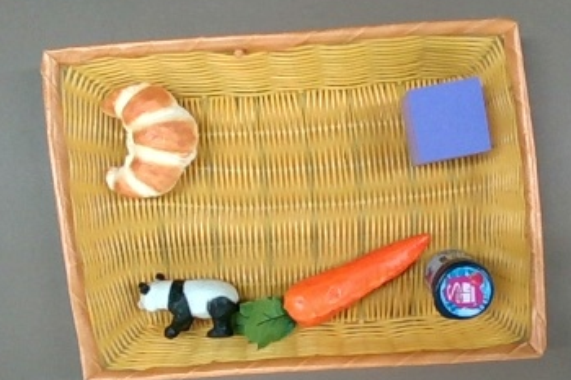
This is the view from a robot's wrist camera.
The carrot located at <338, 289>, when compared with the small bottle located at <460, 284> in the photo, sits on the left.
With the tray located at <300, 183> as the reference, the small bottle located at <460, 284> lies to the right in the picture.
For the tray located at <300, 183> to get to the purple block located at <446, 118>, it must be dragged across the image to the right.
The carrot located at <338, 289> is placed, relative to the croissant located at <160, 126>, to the right in this shot.
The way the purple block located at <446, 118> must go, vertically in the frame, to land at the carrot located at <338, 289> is down.
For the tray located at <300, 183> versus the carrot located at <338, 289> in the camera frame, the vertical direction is up.
